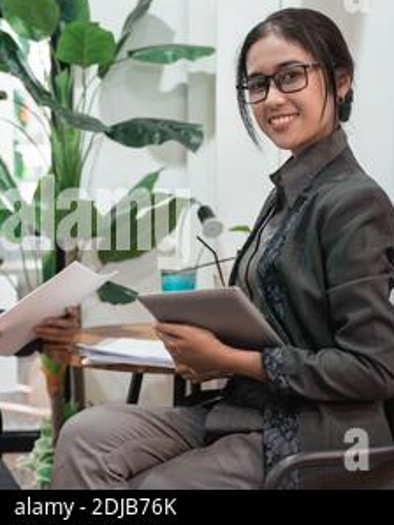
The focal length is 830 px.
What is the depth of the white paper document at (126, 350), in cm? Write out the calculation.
Opposite edges: (79, 348), (170, 354)
Actual size ≈ 22.7 cm
Size in the image = √((170 − 79)² + (354 − 348)²) = 91 px
Distance = focal length × actual size ÷ size in the image = 830 × 22.7 ÷ 91 = 207.0 cm
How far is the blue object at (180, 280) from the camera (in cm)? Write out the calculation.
Opposite edges: (160, 281), (196, 279)
Actual size ≈ 12.9 cm
Size in the image = √((196 − 160)² + (281 − 279)²) = 36 px
Distance = focal length × actual size ÷ size in the image = 830 × 12.9 ÷ 36 = 297.4 cm
